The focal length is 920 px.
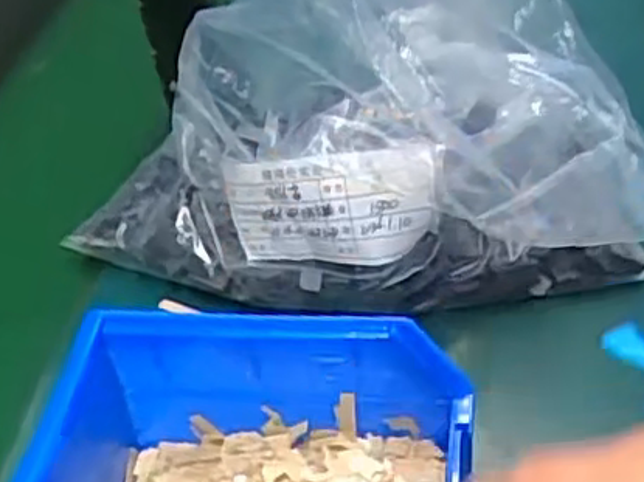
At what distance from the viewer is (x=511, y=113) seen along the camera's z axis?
385 millimetres

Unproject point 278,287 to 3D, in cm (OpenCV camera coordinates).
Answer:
(-1.9, 2.1, 42.2)

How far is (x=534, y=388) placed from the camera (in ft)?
1.438

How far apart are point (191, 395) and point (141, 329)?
3.6cm

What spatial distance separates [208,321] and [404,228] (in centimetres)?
10.1

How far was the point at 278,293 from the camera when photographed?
0.425m

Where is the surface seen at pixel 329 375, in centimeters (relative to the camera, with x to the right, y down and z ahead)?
(0.3, 5.0, 34.2)

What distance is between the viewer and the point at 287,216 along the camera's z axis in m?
0.410

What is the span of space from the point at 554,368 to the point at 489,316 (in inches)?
1.74

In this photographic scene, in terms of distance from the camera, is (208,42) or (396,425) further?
(208,42)

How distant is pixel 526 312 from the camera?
0.426 m

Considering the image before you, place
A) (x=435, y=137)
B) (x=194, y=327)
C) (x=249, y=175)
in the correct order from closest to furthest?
(x=194, y=327) < (x=435, y=137) < (x=249, y=175)

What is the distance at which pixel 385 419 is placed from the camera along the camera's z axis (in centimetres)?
35.1

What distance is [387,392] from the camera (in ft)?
1.130

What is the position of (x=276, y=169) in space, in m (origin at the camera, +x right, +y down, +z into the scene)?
(-0.019, -0.031, 0.399)

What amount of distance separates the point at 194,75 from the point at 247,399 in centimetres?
15.7

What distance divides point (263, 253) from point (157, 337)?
10.2 cm

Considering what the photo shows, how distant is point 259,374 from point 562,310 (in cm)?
15.9

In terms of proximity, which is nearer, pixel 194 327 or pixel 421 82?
pixel 194 327

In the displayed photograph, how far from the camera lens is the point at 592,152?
39.3 cm

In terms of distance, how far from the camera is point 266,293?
0.429 metres

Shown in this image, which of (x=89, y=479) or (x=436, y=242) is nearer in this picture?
(x=89, y=479)

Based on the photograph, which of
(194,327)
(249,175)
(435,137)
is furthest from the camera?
(249,175)
